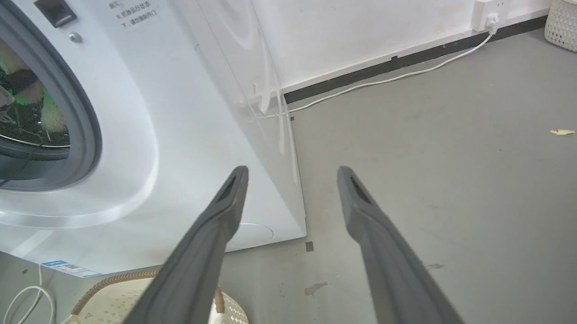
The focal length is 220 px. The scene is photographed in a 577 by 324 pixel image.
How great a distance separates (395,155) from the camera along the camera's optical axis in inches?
21.57

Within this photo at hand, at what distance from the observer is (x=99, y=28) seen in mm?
173

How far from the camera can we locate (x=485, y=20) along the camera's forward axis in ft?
2.106

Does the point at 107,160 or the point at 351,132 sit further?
the point at 351,132

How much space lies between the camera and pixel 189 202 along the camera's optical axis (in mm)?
328

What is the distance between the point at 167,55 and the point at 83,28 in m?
0.074

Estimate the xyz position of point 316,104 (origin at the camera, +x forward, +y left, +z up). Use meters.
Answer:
(0.782, -0.105, 0.196)

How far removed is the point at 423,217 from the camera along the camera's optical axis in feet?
1.429

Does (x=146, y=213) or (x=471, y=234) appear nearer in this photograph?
(x=146, y=213)

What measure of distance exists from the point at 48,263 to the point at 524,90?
1232 mm

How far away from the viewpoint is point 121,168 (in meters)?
0.294

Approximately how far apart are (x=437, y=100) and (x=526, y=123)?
204mm

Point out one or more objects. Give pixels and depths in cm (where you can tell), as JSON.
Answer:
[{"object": "grey door seal", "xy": [85, 122], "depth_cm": 23.7}, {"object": "yellow scrap", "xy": [560, 132]}, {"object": "white cord", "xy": [383, 81]}]

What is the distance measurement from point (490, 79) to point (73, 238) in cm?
106.2

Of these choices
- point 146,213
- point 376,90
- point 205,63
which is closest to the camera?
point 205,63

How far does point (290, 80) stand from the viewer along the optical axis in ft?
2.552

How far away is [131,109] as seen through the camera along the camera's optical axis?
23.0 cm

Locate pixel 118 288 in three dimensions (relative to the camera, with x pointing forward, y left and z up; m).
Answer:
(0.382, 0.300, -0.232)
